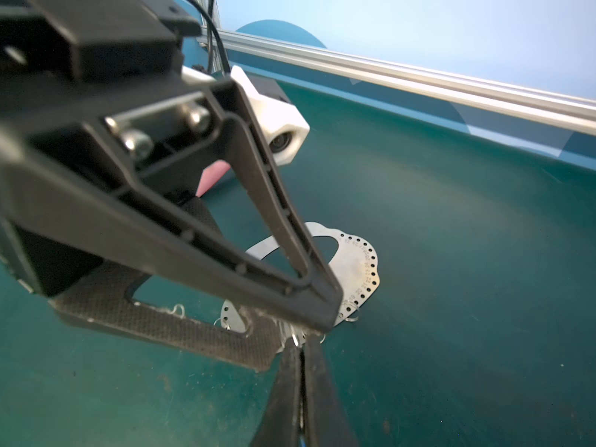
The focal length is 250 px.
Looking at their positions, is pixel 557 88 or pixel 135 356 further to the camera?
pixel 557 88

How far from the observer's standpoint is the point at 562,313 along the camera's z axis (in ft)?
0.78

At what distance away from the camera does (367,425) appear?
0.634 feet

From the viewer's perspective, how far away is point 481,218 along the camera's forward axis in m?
0.31

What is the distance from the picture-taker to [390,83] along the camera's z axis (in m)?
0.41

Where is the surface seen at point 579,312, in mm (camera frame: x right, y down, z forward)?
(259, 76, 236)

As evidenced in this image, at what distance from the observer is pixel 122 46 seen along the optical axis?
0.06m

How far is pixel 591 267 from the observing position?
0.866 feet

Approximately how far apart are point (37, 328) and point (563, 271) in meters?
0.52

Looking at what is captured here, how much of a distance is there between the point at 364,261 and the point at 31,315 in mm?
338

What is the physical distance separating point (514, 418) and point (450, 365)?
0.149ft

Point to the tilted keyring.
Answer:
[360, 263]

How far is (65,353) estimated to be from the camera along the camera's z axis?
0.755ft

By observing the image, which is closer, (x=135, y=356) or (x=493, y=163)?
(x=135, y=356)

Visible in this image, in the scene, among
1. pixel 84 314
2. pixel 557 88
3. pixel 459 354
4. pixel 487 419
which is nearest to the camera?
pixel 84 314

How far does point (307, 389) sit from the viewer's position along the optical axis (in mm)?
72

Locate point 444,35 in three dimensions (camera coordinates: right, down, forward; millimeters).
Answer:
(231, -278, 375)

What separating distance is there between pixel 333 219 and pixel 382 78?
0.886ft
